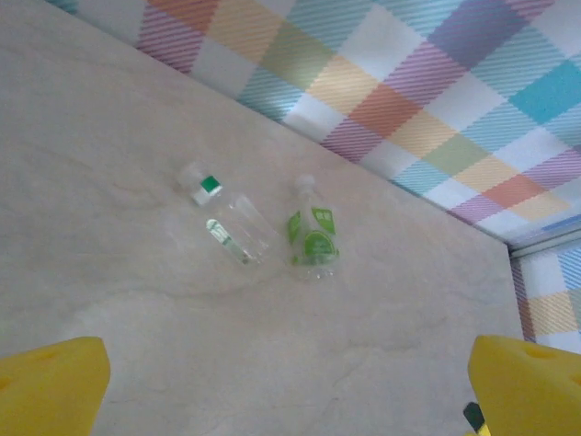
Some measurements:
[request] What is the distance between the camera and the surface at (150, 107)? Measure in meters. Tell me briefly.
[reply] About 0.525m from the camera.
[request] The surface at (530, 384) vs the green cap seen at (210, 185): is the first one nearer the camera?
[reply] yes
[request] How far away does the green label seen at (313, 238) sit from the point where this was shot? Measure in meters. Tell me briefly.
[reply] Its depth is about 0.515m.
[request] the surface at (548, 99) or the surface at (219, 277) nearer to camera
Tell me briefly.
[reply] Should be the surface at (219, 277).
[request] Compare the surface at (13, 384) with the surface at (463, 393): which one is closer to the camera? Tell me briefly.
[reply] The surface at (13, 384) is closer.
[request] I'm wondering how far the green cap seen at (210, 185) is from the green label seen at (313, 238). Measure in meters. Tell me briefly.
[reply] That's roughly 0.161m.
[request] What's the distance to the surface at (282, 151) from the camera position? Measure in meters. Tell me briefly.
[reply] 0.626m, roughly.
